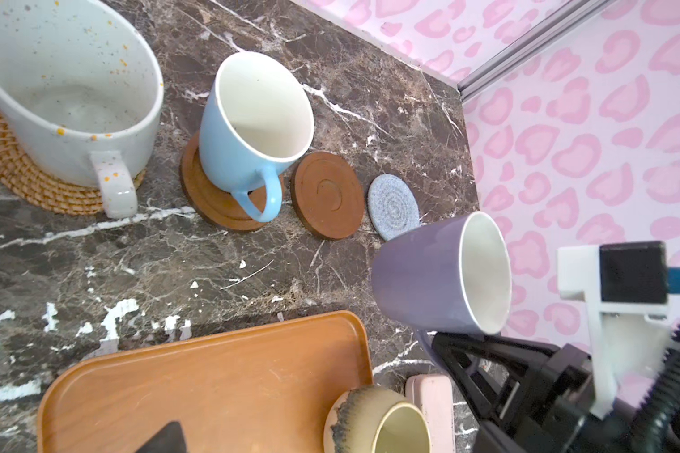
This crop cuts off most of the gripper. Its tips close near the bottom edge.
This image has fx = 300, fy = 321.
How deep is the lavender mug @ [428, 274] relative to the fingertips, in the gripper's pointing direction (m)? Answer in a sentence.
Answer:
Counting only the direction the gripper points, the lavender mug @ [428, 274] is ahead of the jaw tips by 0.134 m.
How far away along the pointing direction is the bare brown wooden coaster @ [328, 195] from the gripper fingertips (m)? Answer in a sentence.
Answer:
Along where the gripper points, the separation between its tips and the bare brown wooden coaster @ [328, 195] is 0.327 m.
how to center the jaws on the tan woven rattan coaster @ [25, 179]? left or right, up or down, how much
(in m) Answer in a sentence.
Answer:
Before approaching the tan woven rattan coaster @ [25, 179], the arm must first move 0.227 m left and 0.041 m up.
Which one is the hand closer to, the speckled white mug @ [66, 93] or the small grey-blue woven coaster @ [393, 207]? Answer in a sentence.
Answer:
Considering the speckled white mug @ [66, 93] and the small grey-blue woven coaster @ [393, 207], the one nearest the gripper tips turns out to be the speckled white mug.
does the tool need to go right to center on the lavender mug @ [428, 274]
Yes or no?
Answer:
Yes.
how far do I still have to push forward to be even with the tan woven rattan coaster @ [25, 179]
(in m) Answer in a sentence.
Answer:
The along-axis distance from the fingertips to the tan woven rattan coaster @ [25, 179] works out to 0.175 m.
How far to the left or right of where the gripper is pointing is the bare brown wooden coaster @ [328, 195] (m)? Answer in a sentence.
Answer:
I need to move sideways to line up with the bare brown wooden coaster @ [328, 195], and the move is 0.006 m right.
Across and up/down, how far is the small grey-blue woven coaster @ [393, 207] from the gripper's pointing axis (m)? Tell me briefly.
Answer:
It's 0.106 m right and 0.041 m down.
